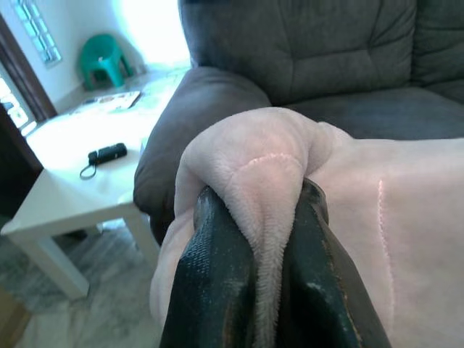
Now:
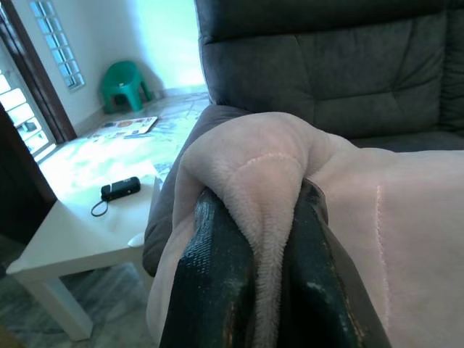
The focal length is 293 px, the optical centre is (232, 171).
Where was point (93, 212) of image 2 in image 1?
[81, 175]
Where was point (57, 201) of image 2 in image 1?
[44, 169]
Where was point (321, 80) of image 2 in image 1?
[299, 38]
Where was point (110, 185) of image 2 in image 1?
[97, 151]
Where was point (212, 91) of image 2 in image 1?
[193, 53]
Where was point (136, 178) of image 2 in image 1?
[122, 144]
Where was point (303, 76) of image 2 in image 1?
[281, 34]
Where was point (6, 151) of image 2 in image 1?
out of view
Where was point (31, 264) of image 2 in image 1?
[24, 224]
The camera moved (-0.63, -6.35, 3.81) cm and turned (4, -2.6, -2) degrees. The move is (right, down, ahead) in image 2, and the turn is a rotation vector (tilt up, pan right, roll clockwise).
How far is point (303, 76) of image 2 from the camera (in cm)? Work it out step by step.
Same point in image 1: (281, 34)
Lens distortion: small
With the camera's turn undone = (281, 34) rotated by (-4, 2.6, 2) degrees = (297, 59)
Shift in y = 59 - 76 = -17 px
Pixels from centre = 59 - 171 = -112 px
Depth = (focal length * move down - pixels from centre * move ahead) / shift = (293 * (-6.35) - (-112) * 3.81) / (-17) = (-1860.55 - (-426.72)) / (-17) = -1433.83 / (-17) = 84.3 cm
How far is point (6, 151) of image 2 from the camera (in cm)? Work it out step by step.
Same point in image 1: out of view, so can't triangulate
Depth by eye: about 90.5 cm
